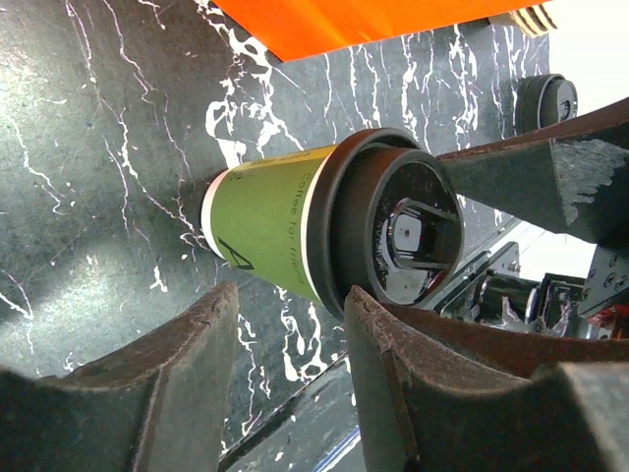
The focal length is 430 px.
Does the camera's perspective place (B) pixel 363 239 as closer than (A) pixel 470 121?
Yes

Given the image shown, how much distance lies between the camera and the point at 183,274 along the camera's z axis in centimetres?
24.2

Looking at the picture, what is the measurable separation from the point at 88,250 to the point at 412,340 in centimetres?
17.3

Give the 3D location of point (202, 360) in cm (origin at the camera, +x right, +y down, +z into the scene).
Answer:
(-2.5, 2.8, 9.5)

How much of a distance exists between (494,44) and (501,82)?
0.145 feet

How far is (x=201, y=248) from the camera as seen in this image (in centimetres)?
24.8

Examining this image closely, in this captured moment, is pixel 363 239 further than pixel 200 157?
No

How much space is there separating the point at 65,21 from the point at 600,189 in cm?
23.6

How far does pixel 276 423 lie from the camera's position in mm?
313

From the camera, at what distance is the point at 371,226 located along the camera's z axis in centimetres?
15.9

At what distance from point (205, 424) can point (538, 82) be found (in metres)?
0.56

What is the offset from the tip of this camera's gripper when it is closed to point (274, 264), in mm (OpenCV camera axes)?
(-9, -7, 42)

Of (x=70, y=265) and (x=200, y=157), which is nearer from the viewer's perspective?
(x=70, y=265)

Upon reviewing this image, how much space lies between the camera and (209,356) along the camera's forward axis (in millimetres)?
101

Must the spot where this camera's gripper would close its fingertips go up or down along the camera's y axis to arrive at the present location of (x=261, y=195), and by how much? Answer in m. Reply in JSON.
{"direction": "up", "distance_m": 0.038}

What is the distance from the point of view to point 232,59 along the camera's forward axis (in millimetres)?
247

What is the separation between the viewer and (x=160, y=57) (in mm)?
218

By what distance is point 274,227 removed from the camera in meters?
0.18

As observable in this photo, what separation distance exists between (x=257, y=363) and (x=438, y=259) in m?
0.15

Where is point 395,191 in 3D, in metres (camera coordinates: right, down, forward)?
(0.032, -0.018, 0.172)

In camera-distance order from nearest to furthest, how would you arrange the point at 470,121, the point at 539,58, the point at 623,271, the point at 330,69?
1. the point at 623,271
2. the point at 330,69
3. the point at 470,121
4. the point at 539,58

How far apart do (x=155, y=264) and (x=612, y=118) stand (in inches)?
8.38

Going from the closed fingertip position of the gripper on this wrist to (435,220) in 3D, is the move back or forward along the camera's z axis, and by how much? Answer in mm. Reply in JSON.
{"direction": "forward", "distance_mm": 46}

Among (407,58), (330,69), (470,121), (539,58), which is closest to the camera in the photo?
(330,69)

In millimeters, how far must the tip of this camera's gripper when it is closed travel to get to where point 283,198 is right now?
50

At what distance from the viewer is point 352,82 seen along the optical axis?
32.0 cm

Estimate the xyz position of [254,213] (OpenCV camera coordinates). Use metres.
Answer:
(-0.028, -0.010, 0.199)
